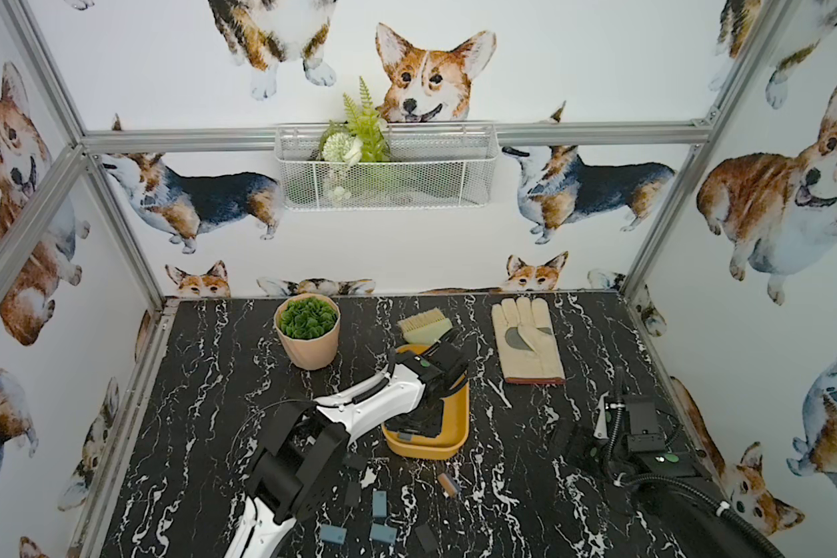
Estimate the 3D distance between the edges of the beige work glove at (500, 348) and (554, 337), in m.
0.129
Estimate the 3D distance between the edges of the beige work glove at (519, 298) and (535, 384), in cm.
24.1
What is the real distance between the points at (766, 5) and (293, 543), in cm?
117.9
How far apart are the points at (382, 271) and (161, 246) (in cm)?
52.0
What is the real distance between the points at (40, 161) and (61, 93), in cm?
12.7
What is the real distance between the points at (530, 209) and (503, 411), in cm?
44.8
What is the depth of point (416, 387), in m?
0.699
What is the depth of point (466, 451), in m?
0.970
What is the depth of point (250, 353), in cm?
113.6
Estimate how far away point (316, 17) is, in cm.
80.8
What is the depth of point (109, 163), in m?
0.990
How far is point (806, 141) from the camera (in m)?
0.768
